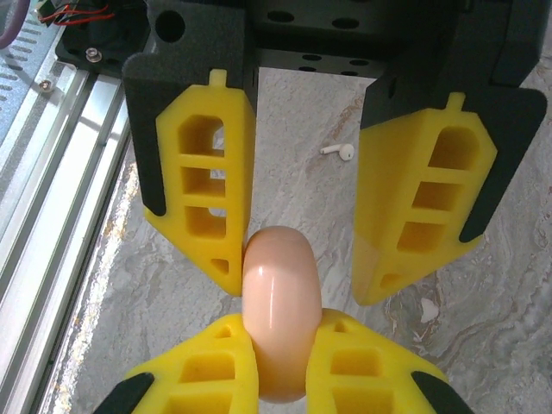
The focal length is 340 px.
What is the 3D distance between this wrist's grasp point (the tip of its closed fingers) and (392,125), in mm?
66

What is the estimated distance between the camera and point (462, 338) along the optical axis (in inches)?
11.80

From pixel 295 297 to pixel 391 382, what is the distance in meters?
0.028

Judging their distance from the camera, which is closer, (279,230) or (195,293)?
(279,230)

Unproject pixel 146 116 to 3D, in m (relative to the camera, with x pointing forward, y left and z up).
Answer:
(0.073, 0.028, 0.020)

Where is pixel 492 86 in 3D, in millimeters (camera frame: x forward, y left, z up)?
(69, -45, 25)

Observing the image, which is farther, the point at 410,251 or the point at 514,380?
the point at 514,380

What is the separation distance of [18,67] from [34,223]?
0.503 ft

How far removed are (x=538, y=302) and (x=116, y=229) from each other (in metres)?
0.397

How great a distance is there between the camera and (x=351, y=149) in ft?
1.109

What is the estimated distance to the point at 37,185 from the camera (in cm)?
27.6

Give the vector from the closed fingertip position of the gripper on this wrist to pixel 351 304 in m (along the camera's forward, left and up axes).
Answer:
(0.198, -0.063, -0.048)

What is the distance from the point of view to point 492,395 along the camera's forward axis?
288 mm

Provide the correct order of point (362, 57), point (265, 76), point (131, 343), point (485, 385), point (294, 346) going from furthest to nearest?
point (265, 76) > point (485, 385) > point (131, 343) > point (362, 57) > point (294, 346)

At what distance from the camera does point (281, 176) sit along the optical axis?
1.044ft

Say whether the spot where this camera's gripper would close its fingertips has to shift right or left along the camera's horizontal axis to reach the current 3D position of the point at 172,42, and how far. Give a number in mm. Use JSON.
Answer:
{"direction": "left", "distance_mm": 22}

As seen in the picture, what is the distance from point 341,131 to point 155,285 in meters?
0.229

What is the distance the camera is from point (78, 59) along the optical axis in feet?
1.015

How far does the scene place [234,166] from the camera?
7.9 cm

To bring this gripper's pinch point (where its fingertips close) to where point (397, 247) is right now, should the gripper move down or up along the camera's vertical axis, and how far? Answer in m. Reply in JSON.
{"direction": "up", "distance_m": 0.025}

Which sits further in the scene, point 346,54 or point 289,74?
point 289,74

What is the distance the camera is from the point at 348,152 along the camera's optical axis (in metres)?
0.338

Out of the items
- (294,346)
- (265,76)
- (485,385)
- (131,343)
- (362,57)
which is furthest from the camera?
(265,76)

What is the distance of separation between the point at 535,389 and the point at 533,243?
0.139 m

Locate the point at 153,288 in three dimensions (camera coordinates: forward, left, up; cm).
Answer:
(26.7, 9.8, -6.4)

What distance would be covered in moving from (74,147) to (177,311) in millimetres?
169

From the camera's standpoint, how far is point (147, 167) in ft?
0.260
